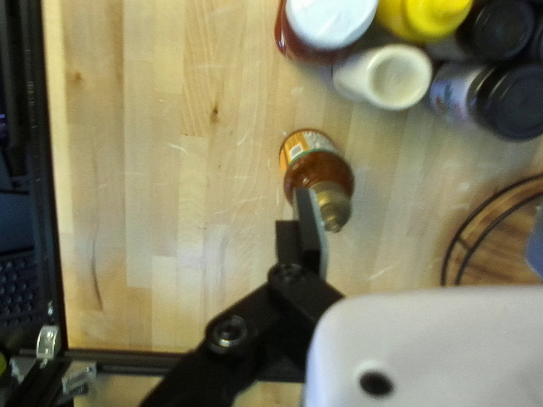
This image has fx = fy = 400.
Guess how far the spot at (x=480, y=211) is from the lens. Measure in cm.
42.3 centimetres
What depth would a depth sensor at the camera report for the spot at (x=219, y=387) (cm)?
8.6 centimetres
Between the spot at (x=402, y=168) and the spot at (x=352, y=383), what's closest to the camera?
the spot at (x=352, y=383)
